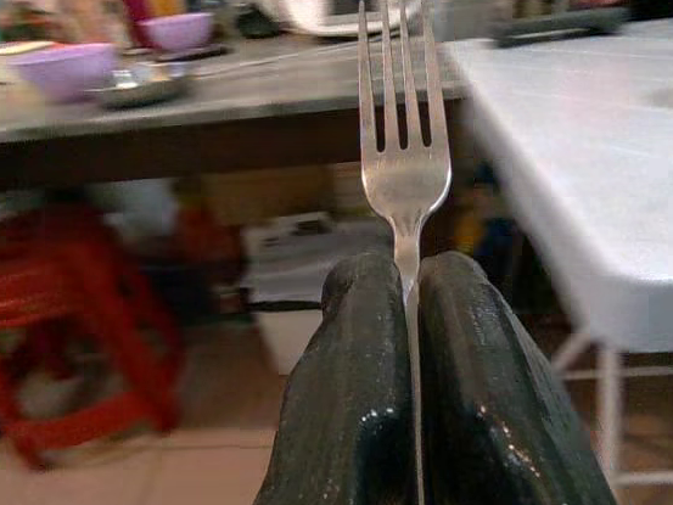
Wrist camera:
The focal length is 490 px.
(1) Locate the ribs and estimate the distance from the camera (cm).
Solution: No ribs in view, so I can't say.
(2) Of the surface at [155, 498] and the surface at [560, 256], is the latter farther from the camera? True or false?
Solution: False
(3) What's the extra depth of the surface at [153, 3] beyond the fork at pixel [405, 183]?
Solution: Roughly 101 cm.
